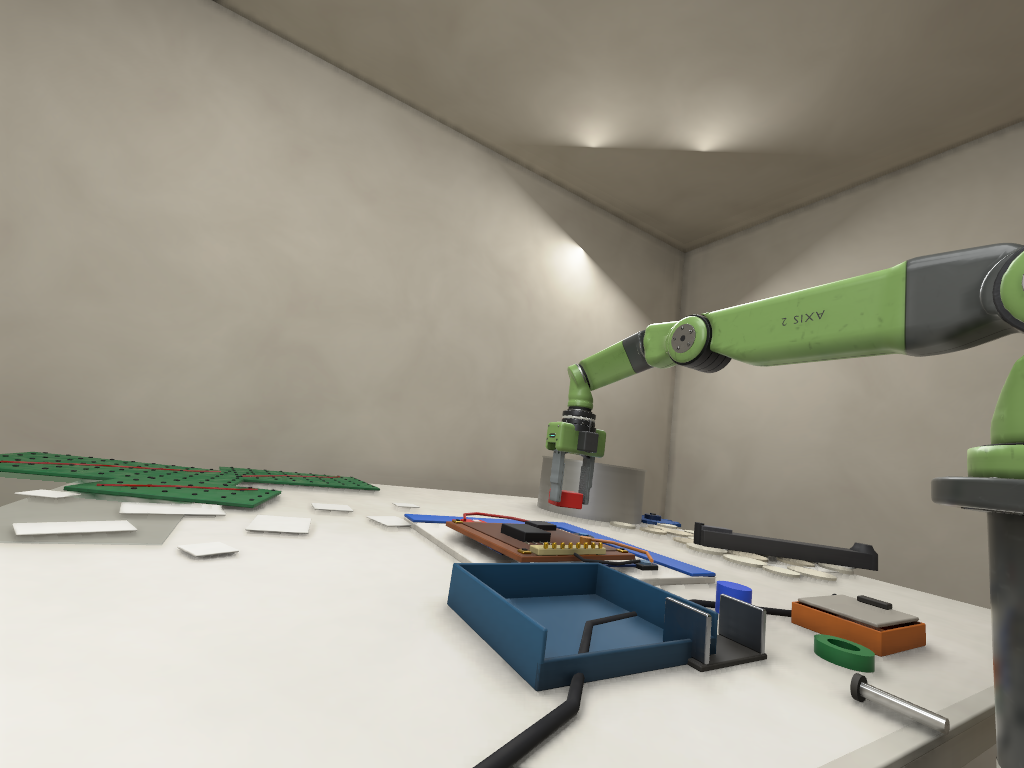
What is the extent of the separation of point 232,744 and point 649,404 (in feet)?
8.418

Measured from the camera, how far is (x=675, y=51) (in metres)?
1.528

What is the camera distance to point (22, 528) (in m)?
0.515

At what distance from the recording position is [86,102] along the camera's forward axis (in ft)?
4.524

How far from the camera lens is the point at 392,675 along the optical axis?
1.048 feet

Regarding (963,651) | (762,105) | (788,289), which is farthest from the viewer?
(788,289)

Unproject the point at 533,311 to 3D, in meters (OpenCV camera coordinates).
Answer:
(0.111, -0.374, 2.212)

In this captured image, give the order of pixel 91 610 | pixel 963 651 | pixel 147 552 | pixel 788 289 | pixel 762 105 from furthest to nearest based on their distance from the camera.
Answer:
pixel 788 289, pixel 762 105, pixel 963 651, pixel 147 552, pixel 91 610

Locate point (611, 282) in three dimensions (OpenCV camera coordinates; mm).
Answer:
(583, -595, 2510)

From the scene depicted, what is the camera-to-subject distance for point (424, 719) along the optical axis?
0.898 feet

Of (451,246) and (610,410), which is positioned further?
(610,410)

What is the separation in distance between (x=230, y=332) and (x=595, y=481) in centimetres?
138.6

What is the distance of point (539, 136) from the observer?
2020mm

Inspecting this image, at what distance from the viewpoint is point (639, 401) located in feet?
8.390

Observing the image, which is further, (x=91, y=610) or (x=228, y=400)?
(x=228, y=400)

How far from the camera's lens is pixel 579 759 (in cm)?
25.7

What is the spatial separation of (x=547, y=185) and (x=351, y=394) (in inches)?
59.72

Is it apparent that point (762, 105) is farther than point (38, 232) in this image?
Yes

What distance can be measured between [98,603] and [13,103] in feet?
5.918

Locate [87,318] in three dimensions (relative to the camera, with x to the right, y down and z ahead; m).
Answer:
(-1.331, -0.205, 1.343)

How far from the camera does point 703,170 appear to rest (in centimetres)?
209.1

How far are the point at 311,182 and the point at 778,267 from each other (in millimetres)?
2313

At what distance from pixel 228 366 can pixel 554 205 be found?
173.8cm
